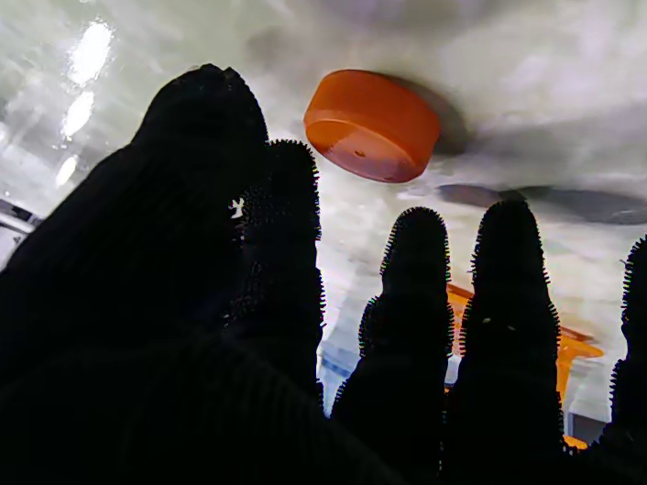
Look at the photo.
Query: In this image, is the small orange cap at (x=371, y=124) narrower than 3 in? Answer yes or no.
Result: Yes
